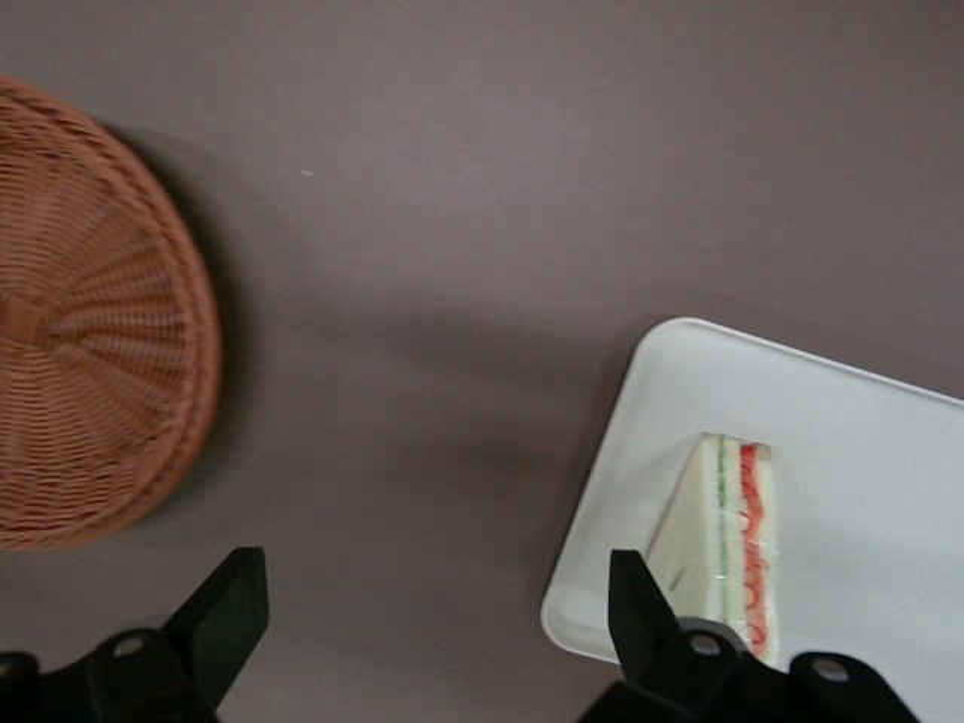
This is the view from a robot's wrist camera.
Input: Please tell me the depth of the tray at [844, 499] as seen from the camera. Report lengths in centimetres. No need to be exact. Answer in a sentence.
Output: As far as I can tell, the tray at [844, 499] is 42 cm from the camera.
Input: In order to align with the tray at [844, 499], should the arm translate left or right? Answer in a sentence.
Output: Relative to my fingers, the tray at [844, 499] is on my right.
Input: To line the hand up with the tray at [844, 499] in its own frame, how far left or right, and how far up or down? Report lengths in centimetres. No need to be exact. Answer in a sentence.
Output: To line the gripper up with the tray at [844, 499] in its own frame, it should move 27 cm to the right and 8 cm down.
